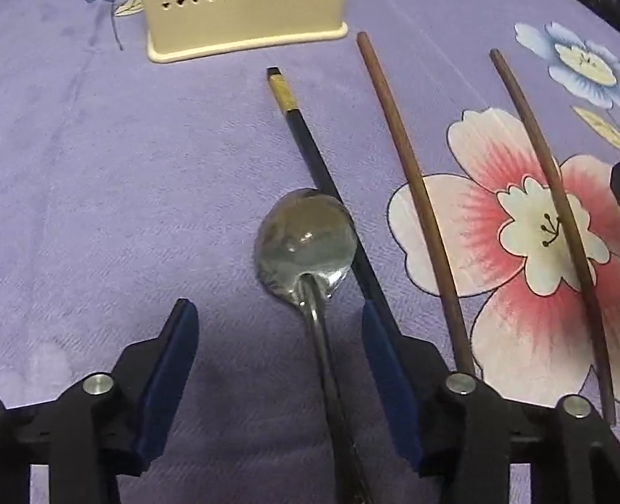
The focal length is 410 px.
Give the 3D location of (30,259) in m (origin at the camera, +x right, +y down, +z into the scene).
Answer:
(-0.113, 0.007, 0.139)

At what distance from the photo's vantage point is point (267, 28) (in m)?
0.222

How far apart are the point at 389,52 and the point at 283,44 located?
0.068 metres

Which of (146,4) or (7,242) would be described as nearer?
(7,242)

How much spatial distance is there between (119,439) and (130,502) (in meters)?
0.056

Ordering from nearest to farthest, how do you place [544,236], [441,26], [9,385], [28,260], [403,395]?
[403,395] → [9,385] → [28,260] → [544,236] → [441,26]

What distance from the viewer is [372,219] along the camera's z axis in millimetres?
162

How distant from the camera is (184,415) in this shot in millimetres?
116

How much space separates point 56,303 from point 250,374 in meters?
0.077

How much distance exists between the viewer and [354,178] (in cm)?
17.3

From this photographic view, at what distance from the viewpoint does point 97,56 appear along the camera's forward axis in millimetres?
220

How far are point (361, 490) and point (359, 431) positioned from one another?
1.9 centimetres

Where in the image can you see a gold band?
(283, 92)

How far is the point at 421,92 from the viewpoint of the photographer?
0.212 metres

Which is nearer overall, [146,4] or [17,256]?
[17,256]

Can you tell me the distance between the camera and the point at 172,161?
17.2 cm

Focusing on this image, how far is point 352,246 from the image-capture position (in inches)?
5.57

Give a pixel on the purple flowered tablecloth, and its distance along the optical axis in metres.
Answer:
(14, 168), 0.164 metres

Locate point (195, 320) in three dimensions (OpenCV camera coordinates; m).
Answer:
(-0.033, 0.020, 0.114)
